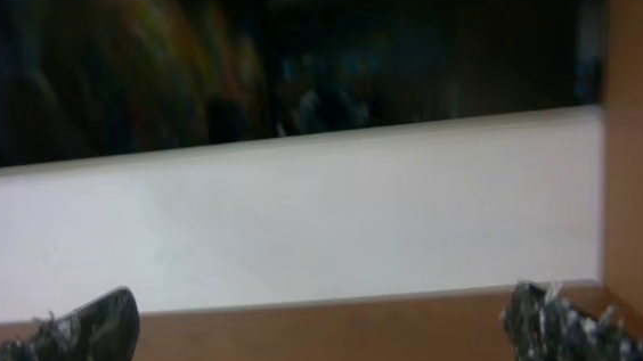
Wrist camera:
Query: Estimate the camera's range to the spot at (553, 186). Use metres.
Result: 0.796 m
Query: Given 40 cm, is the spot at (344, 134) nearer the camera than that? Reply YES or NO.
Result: NO
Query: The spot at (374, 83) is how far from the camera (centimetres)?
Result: 76.7 cm
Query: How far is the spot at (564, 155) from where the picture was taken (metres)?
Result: 0.781 m
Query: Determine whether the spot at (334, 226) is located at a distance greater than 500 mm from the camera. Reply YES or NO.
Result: YES
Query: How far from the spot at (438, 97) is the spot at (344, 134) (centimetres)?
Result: 20.6 cm
